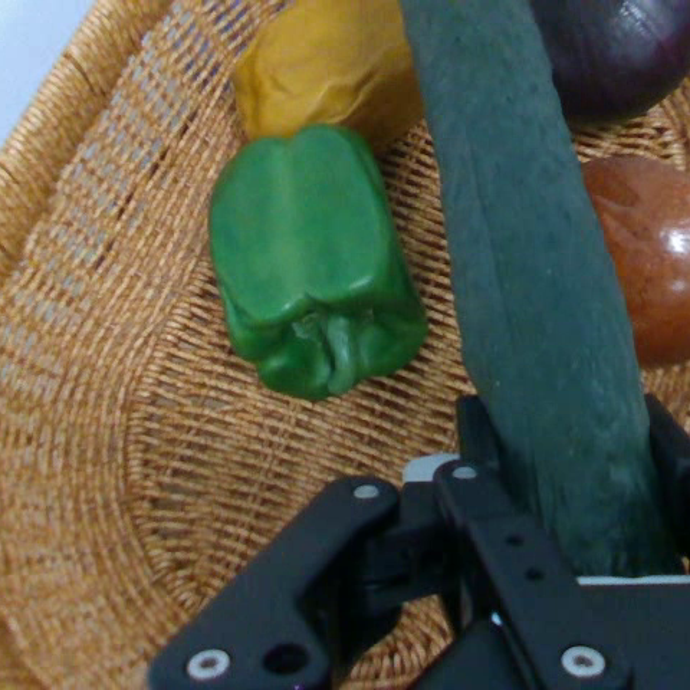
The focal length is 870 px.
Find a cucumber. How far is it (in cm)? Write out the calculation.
Location: (528, 275)
Opposite edges: (456, 302), (612, 270)
Span in pixels = sqrt((612 - 456)^2 + (302 - 270)^2) = 159 px
Physical span: about 3.2 cm
Depth = focal length * physical span / span in pixels = 870 * 3.2 / 159 = 17.5 cm
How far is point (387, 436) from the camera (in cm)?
31.0
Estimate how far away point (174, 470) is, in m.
0.311
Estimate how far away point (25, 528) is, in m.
0.286
